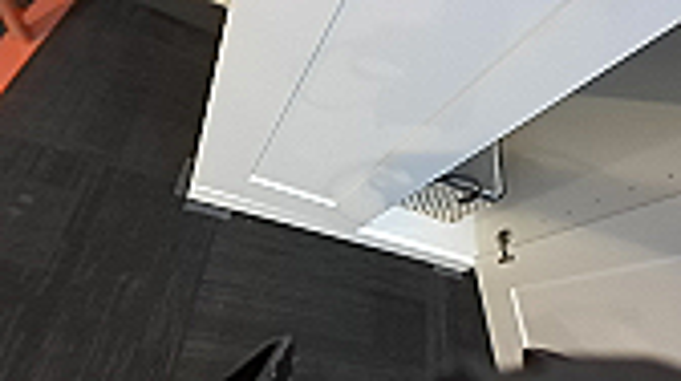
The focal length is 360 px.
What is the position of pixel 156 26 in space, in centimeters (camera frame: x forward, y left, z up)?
(96.2, 47.8, 46.4)

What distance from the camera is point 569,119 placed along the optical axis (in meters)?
0.842

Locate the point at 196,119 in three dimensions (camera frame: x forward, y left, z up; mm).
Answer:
(908, 348, 203)

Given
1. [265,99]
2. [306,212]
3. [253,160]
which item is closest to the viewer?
[265,99]

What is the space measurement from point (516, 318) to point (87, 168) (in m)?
1.032

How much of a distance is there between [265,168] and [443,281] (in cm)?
63.8

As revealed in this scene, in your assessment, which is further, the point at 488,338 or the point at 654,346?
the point at 488,338

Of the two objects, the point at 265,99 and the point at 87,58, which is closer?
the point at 265,99

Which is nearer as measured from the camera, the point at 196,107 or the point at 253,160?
the point at 253,160

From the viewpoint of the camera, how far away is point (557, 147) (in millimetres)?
857

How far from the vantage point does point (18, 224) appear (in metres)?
0.669

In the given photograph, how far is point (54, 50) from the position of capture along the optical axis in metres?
0.819

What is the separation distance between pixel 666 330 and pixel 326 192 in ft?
2.134

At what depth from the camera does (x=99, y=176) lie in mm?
759

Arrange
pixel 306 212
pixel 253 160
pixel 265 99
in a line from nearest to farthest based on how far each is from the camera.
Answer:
pixel 265 99
pixel 253 160
pixel 306 212

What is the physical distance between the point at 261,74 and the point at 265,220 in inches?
17.80

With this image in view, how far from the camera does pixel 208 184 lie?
779 mm

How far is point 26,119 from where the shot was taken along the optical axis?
2.428ft

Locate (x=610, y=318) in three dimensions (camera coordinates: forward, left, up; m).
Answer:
(0.692, -0.526, -0.226)

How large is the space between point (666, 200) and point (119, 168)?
1066mm

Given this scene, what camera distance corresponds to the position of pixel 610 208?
72.3 centimetres

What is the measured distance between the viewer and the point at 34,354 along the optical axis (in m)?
0.613

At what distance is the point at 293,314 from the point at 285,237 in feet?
0.601
